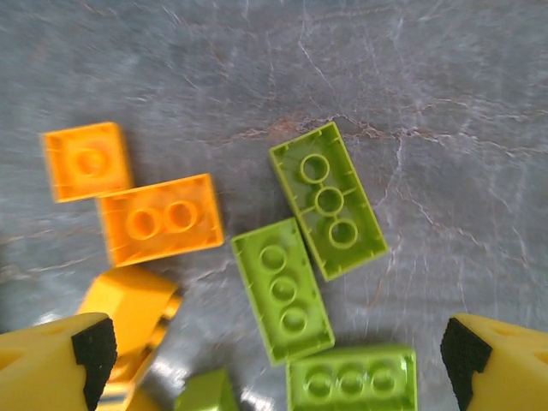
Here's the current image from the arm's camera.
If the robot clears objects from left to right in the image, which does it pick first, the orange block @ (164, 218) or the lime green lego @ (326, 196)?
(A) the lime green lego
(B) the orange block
B
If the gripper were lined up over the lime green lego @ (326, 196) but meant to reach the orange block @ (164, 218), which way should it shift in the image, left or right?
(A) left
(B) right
A
